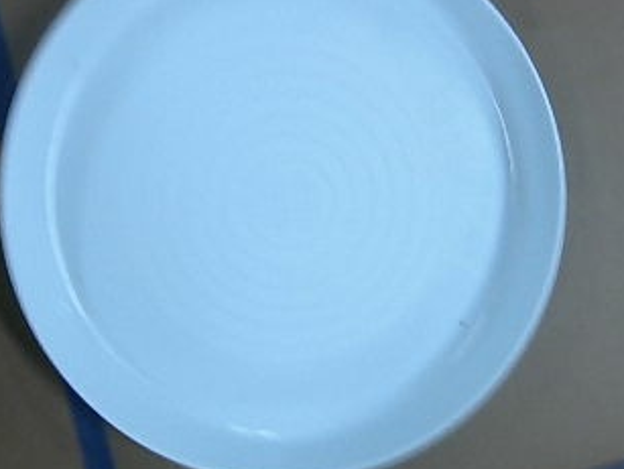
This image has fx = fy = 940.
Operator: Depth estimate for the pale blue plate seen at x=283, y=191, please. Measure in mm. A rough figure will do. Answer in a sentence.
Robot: The pale blue plate seen at x=283, y=191 is at a depth of 326 mm.
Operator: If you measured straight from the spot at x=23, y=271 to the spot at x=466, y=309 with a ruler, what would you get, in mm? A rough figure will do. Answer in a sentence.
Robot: The spot at x=466, y=309 lies at a distance from the spot at x=23, y=271 of about 155 mm.
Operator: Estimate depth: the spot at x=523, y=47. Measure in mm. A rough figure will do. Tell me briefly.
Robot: The scene depth at the spot at x=523, y=47 is 326 mm.
